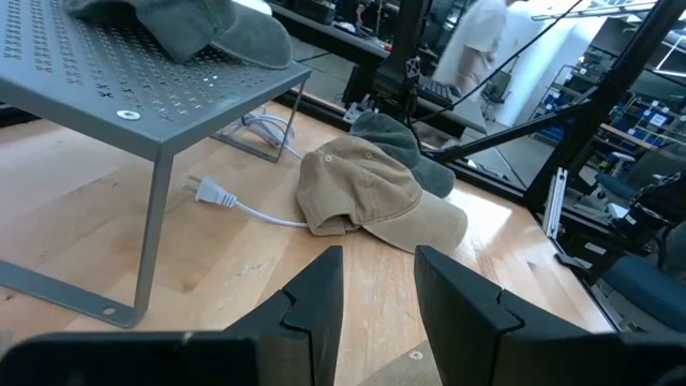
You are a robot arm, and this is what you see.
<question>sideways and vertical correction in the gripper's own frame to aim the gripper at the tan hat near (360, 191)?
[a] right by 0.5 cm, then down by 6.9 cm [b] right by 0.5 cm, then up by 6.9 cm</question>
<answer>a</answer>
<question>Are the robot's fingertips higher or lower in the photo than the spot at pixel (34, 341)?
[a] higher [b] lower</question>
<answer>a</answer>
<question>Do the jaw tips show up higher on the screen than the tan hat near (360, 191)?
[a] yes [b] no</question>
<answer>b</answer>
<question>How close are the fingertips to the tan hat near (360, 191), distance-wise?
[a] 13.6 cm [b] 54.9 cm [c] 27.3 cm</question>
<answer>c</answer>
